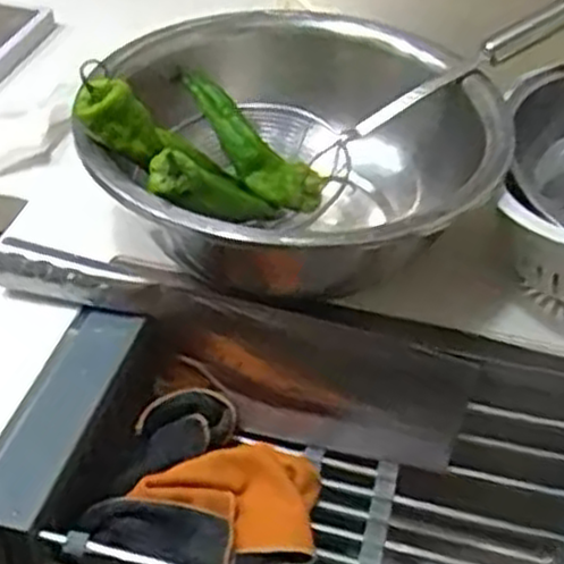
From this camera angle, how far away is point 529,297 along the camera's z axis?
2.007 feet

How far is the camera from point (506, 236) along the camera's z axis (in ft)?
1.83

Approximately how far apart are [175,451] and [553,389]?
0.26 metres

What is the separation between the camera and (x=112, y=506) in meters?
0.51

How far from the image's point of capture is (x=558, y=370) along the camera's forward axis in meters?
0.57

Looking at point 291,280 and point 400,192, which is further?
point 400,192

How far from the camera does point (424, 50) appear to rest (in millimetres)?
656

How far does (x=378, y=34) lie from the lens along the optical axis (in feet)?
2.21

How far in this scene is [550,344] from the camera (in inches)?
22.62

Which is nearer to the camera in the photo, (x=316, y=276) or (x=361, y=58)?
(x=316, y=276)

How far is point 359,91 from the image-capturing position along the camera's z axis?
65.8 cm

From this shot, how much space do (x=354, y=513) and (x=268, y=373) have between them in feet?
0.47

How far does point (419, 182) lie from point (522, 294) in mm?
113

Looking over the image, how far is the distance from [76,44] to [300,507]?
69.4 cm

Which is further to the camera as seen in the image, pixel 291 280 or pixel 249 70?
pixel 249 70

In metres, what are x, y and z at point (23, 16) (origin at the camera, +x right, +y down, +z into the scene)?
(-0.269, -0.275, 0.891)

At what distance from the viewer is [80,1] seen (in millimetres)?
999

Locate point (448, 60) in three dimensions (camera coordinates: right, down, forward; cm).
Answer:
(12.5, -16.6, 64.9)

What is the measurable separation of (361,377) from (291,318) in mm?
73

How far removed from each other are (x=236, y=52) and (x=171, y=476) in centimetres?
33.5

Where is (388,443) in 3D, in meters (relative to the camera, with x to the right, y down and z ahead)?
(0.074, 0.112, 0.590)
